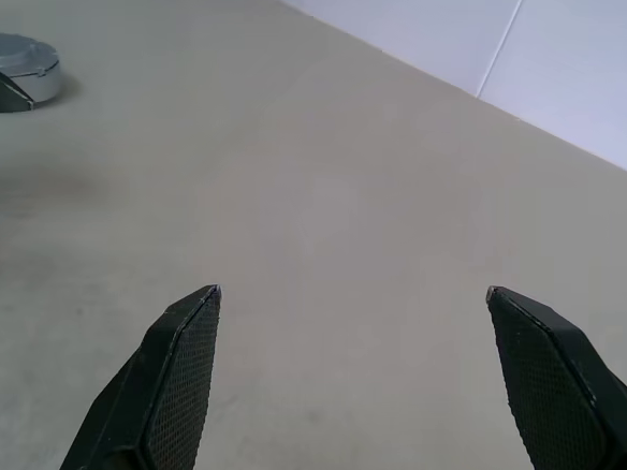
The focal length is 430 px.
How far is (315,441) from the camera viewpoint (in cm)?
17.3

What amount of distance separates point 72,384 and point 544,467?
18.2 centimetres

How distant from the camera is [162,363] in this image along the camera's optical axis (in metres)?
0.07

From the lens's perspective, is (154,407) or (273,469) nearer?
(154,407)

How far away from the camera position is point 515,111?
0.61 meters

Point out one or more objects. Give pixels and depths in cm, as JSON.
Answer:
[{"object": "flat grey lid", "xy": [10, 54], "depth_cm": 33.7}]

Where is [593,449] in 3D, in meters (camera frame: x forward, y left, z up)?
(0.065, -0.043, -0.033)

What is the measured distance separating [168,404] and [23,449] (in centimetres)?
13.9

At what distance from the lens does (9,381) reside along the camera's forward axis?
0.18 m

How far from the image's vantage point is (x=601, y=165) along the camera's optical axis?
51.9 cm

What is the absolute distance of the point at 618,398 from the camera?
0.07 meters

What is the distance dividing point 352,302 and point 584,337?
174 mm

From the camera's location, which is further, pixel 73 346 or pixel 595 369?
pixel 73 346

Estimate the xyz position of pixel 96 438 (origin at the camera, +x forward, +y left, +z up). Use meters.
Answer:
(0.062, 0.032, -0.030)

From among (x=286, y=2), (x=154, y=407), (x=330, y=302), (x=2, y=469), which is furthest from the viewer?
(x=286, y=2)

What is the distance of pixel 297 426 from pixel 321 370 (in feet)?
0.11

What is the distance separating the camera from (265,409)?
0.18m

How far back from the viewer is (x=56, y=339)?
0.642ft
